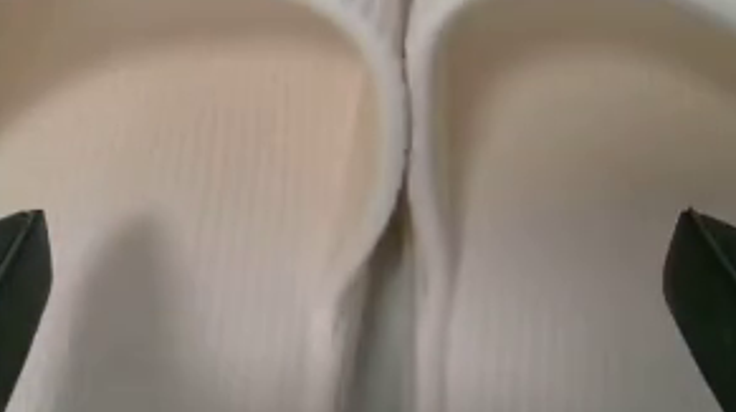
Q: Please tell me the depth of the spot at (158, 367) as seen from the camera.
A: The camera depth at the spot at (158, 367) is 0.143 meters.
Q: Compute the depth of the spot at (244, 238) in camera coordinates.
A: Judging by eye, the spot at (244, 238) is 0.157 meters from the camera.
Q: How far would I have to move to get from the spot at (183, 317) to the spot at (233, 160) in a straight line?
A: The 3D distance between the spot at (183, 317) and the spot at (233, 160) comes to 0.034 meters.
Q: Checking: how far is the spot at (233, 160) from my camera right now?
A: The spot at (233, 160) sits 0.163 meters from the camera.
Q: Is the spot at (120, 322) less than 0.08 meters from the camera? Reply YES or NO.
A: NO
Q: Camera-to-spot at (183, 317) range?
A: The depth of the spot at (183, 317) is 0.148 meters.
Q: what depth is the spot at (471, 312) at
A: Judging by eye, the spot at (471, 312) is 0.149 meters from the camera.
